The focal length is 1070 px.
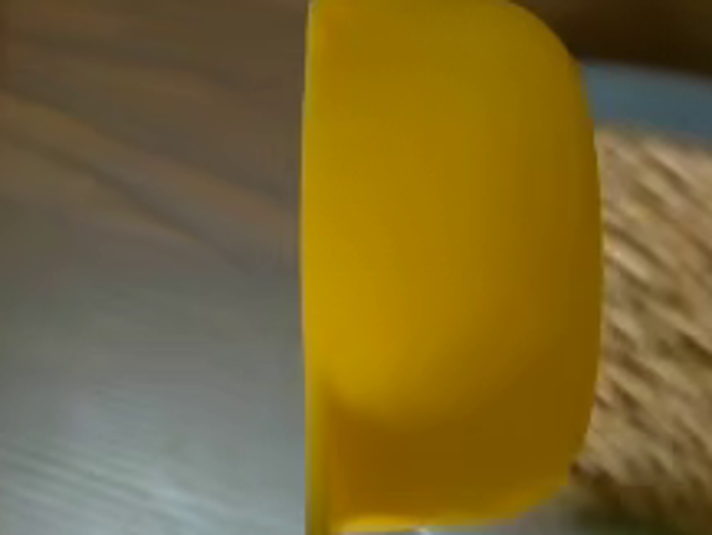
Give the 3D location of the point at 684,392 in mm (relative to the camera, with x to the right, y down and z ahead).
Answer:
(79, 30, 262)

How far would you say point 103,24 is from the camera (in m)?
0.33

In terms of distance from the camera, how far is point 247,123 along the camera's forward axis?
324mm

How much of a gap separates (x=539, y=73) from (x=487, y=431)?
0.120 ft

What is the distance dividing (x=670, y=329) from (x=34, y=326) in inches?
7.83

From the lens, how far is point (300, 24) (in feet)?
1.04

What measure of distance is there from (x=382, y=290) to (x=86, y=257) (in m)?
0.25

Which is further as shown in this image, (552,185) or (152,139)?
(152,139)

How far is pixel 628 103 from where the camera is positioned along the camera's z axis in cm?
24.4

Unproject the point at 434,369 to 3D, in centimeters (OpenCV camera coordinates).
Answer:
(0.7, 0.9, 10.0)

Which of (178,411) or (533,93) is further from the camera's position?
(178,411)

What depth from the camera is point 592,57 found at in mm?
306

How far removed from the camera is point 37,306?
0.34 metres

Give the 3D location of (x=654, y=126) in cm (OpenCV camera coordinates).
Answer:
(6.8, -3.2, 25.0)

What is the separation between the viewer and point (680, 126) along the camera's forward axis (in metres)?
0.25

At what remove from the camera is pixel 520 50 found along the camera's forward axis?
110 mm

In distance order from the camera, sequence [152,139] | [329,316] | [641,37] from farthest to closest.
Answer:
1. [152,139]
2. [641,37]
3. [329,316]

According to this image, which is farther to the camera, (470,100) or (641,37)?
(641,37)

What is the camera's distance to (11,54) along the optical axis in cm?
33.3

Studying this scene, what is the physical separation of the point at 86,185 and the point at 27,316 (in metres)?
0.05

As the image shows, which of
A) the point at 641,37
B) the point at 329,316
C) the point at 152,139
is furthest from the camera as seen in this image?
the point at 152,139
